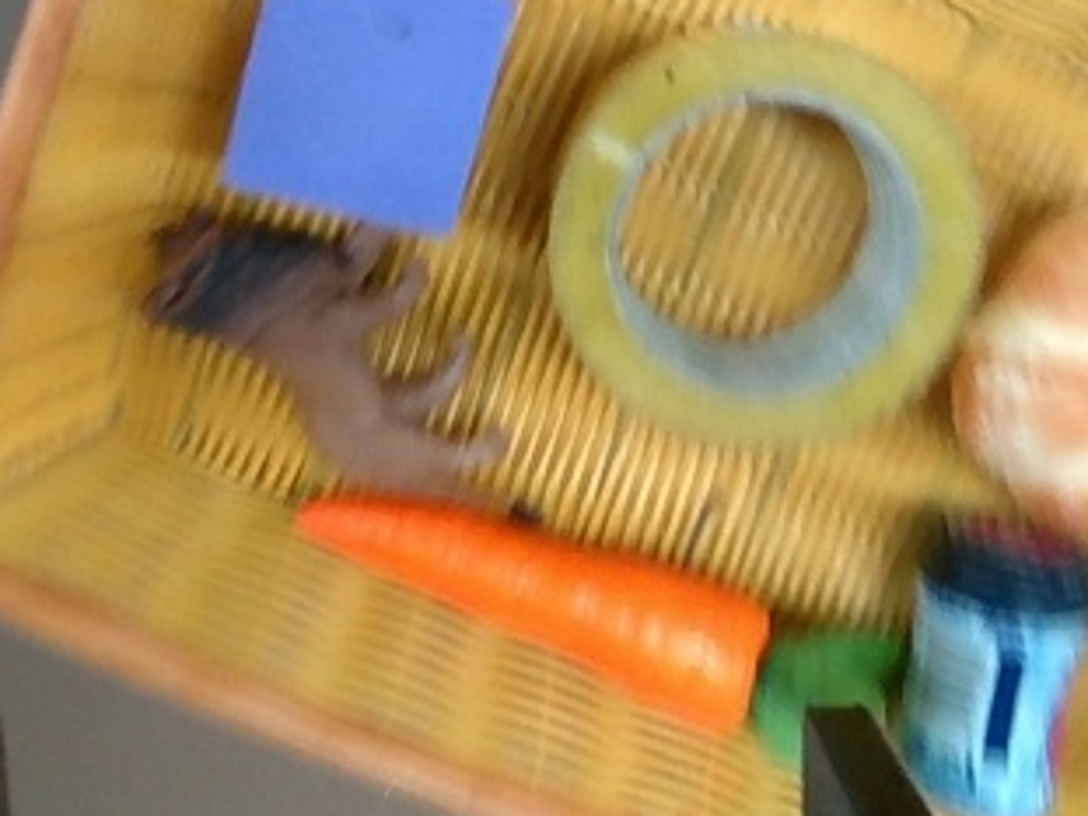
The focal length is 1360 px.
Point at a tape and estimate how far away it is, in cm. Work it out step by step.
Location: (813, 379)
Opposite edges: (550, 236), (981, 236)
Span in the image = 981 - 550 = 431 px
True span ≈ 11.2 cm
Depth = focal length * true span / span in the image = 1360 * 11.2 / 431 = 35.3 cm
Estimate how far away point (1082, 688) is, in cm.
41.5
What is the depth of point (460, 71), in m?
0.329
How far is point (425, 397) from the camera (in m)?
0.393
